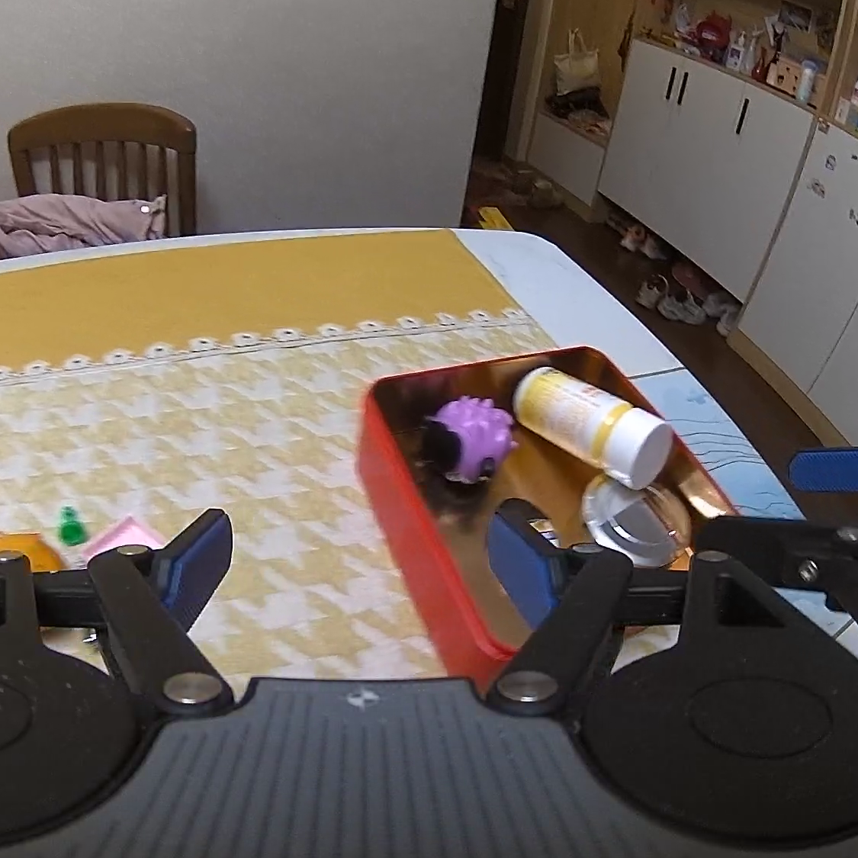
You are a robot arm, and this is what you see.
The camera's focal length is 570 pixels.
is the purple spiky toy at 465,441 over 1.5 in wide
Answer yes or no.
yes
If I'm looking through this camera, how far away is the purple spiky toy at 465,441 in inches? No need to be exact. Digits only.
13
